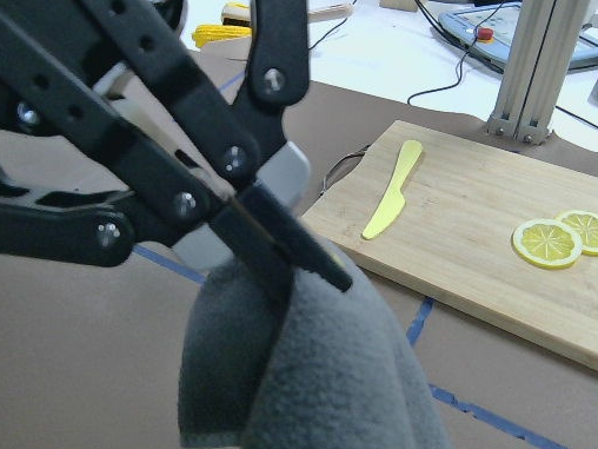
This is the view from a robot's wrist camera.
Tell me if the spot at (121, 59) is farther away than the spot at (572, 312). no
Guess how far the spot at (127, 317) is from the lens. Round it. Don't use digits. eighteen inches
How far off is the spot at (135, 111) from the spot at (352, 182)? Round it. Don't use digits. eighteen inches
Which lies at a shorter distance from the camera: the spot at (352, 182) or the spot at (547, 317)? the spot at (547, 317)
What's the camera's distance to the spot at (58, 249)? Round it. Don't use digits. five inches
What's the depth of the spot at (135, 111) in this frame? Round it. Don't use digits. five inches
Q: distance between the spot at (121, 59) and the spot at (572, 312)? Round it. Don't use digits. seventeen inches
